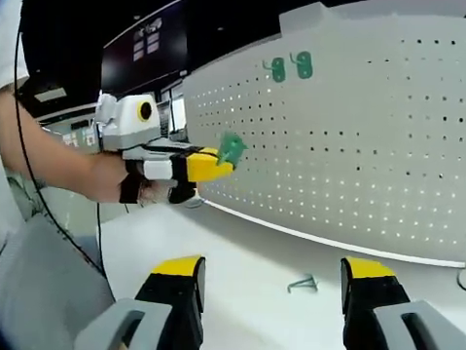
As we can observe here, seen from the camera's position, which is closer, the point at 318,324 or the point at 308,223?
the point at 318,324

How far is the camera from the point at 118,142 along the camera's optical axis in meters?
0.218

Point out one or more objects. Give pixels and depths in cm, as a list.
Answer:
- spare hook (303, 283): 26.6 cm
- pegboard (375, 128): 22.5 cm
- green hook (230, 148): 21.3 cm
- bench (267, 333): 19.6 cm

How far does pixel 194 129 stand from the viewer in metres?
0.562

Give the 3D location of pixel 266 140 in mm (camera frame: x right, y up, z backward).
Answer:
(62, 64, -381)

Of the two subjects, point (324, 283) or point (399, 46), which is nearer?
point (399, 46)

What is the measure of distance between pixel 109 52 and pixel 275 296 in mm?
1195

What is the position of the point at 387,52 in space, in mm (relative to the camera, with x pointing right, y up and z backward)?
(193, 160, -174)

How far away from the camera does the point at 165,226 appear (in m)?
0.515

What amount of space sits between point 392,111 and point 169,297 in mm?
295

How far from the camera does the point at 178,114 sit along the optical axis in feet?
17.179

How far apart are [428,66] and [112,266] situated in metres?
0.637

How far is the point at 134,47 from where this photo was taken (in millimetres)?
718

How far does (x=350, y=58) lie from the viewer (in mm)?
217

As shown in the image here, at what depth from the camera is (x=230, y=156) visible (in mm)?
214

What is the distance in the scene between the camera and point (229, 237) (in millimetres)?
431

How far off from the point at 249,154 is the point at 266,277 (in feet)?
0.798

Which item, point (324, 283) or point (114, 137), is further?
point (324, 283)
